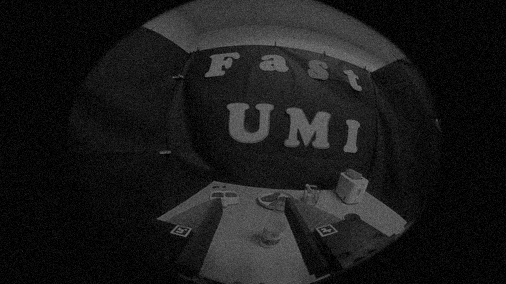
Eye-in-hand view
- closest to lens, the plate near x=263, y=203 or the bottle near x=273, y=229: The bottle
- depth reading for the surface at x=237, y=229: 37.7 cm
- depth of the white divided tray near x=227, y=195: 62.7 cm
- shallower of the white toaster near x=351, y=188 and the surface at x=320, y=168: The white toaster near x=351, y=188
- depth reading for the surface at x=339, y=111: 83.6 cm
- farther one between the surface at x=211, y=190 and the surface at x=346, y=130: The surface at x=346, y=130
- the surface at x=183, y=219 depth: 8.4 cm
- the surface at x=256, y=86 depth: 82.8 cm
